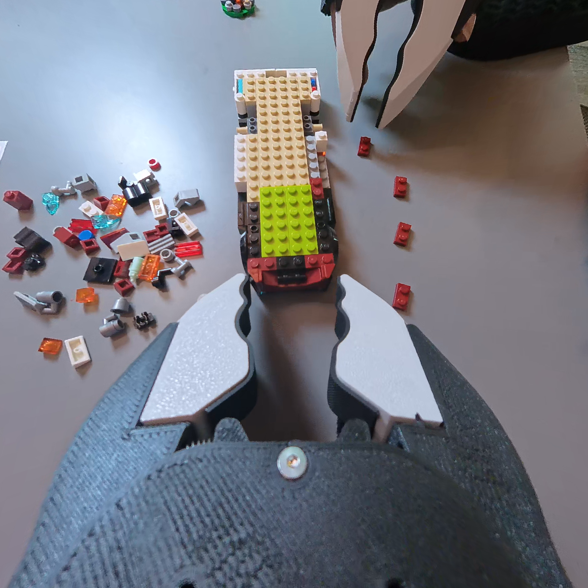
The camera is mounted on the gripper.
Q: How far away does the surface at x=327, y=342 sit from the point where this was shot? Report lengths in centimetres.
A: Its depth is about 14.7 cm.
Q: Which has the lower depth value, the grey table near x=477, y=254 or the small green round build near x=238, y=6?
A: Looks like the grey table.
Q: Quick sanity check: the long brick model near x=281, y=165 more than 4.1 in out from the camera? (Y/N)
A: Y
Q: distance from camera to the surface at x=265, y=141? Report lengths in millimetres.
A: 170 mm.
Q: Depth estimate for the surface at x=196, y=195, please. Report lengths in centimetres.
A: It's about 16.9 cm away.
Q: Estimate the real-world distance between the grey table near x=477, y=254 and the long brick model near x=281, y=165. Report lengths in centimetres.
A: Roughly 14.5 cm in a straight line.
